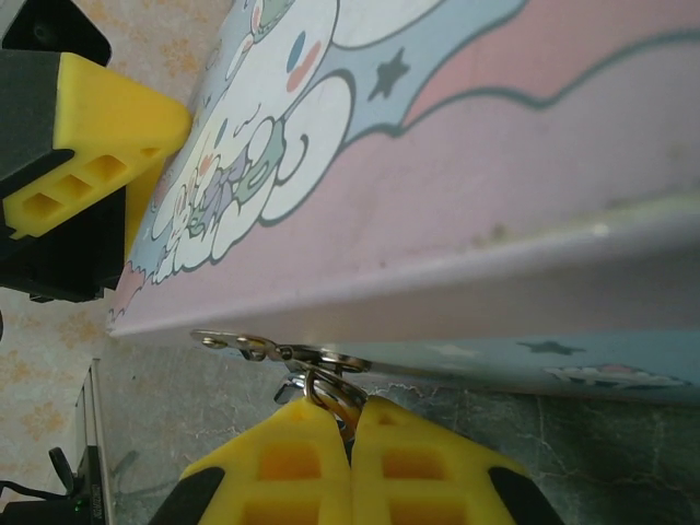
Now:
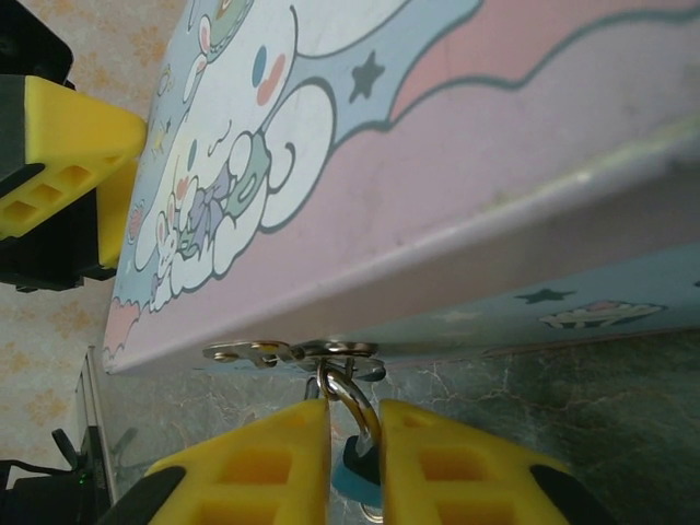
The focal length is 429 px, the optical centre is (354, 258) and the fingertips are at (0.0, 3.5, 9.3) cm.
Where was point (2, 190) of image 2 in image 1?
[24, 179]
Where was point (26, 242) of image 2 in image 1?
[46, 244]
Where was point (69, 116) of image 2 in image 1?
[107, 98]
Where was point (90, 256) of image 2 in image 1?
[111, 266]
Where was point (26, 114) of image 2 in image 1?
[59, 94]
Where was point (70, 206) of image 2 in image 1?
[98, 203]
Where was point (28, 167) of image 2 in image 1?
[56, 154]
